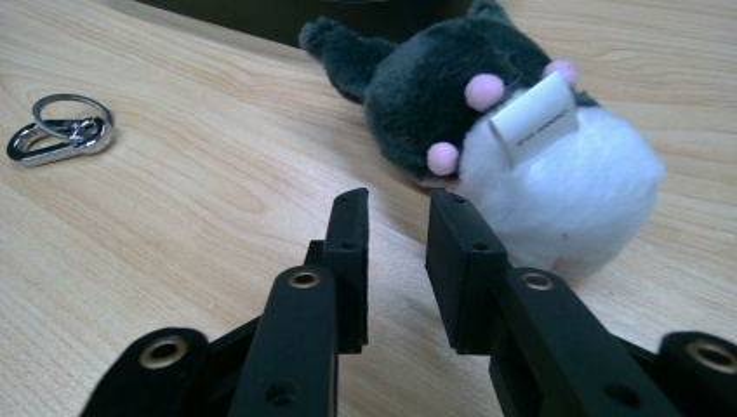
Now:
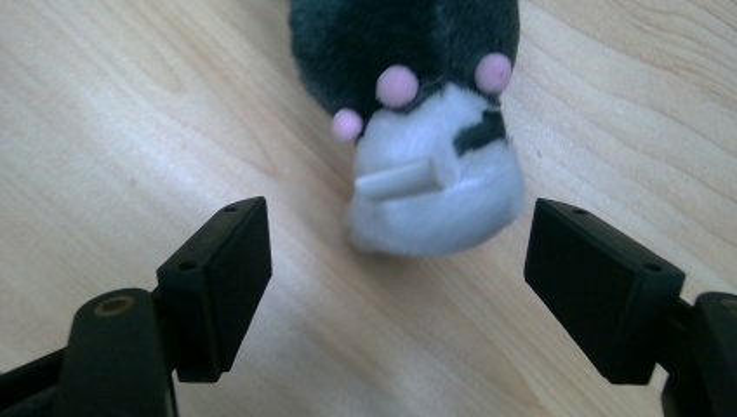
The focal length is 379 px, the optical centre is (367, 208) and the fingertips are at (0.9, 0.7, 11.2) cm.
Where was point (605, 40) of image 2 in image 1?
[622, 99]
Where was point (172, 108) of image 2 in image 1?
[255, 225]
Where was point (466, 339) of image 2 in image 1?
out of view
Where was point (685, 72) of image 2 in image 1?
[710, 102]
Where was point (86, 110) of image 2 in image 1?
[171, 244]
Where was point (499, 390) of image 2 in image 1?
out of view
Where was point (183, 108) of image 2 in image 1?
[265, 223]
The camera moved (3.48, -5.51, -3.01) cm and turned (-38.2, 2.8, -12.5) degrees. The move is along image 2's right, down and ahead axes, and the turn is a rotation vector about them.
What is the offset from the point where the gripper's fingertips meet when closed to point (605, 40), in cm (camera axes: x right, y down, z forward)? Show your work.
Match in image 1: (622, 99)
Lens distortion: small
With the camera's turn undone = (622, 99) rotated by (38.2, -2.8, 12.5) degrees = (777, -185)
Parallax in y = -185 − 40 = -225 px
Pixels from centre = -185 − 208 = -393 px
Depth = (focal length × move down − pixels from centre × move ahead) / parallax = (379 × (-5.51) − (-393) × (-3.01)) / (-225) = (-2088.29 − 1182.93) / (-225) = -3271.22 / (-225) = 14.5 cm
Right of the camera = (x − centre x) × depth / focal length = (605 − 367) × 14.5 / 379 = 9.1 cm
Down from the camera = (y − centre y) × depth / focal length = (40 − 208) × 14.5 / 379 = -6.4 cm
From the fingertips = (right, down, depth) − fingertips = (9.1, -6.4, 14.5) − (0.9, 0.7, 11.2) = (8.2, -7.1, 3.3) cm
Would the fingertips close on that exact spot? no
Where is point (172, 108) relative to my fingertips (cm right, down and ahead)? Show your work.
Match in image 1: (255, 225)
Lens distortion: small
With the camera's turn undone = (255, 225) rotated by (38.2, -2.8, 12.5) degrees = (234, -103)
Parallax in y = -103 − 108 = -211 px
Pixels from centre = -103 − 208 = -311 px
Depth = (focal length × move down − pixels from centre × move ahead) / parallax = (379 × (-5.51) − (-311) × (-3.01)) / (-211) = (-2088.29 − 936.11) / (-211) = -3024.4 / (-211) = 14.3 cm
Right of the camera = (x − centre x) × depth / focal length = (172 − 367) × 14.3 / 379 = -7.4 cm
Down from the camera = (y − centre y) × depth / focal length = (108 − 208) × 14.3 / 379 = -3.8 cm
From the fingertips = (right, down, depth) − fingertips = (-7.4, -3.8, 14.3) − (0.9, 0.7, 11.2) = (-8.3, -4.5, 3.1) cm
Would the fingertips close on that exact spot? no
